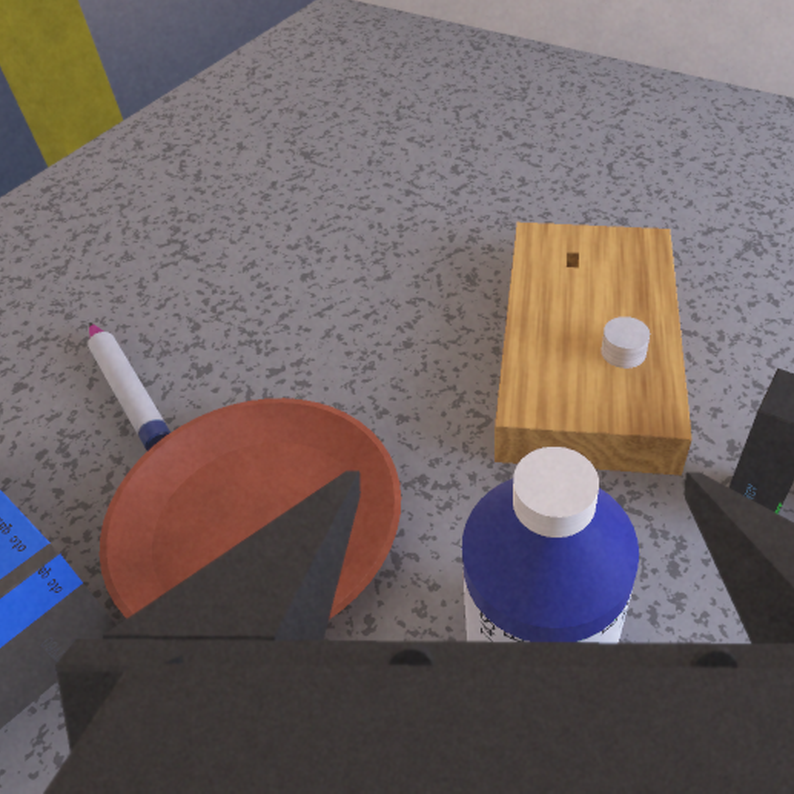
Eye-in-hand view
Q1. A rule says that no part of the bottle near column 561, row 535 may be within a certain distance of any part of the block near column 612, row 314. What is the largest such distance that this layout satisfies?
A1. 8 cm

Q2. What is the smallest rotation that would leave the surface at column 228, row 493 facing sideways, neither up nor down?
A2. 90 degrees

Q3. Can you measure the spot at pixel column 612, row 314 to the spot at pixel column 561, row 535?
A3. 24 cm

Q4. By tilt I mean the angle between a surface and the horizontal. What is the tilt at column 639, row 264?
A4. 0 degrees

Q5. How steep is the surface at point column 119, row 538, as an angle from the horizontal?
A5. 45 degrees

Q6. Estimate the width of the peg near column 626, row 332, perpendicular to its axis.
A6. 3 cm

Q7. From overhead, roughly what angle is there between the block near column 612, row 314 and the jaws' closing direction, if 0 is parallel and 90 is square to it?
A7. 84 degrees

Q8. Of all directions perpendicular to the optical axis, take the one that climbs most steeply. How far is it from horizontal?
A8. 42 degrees

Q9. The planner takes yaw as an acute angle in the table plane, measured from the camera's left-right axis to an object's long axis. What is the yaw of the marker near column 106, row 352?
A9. 58 degrees

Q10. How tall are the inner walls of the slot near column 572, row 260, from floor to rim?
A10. 1 cm

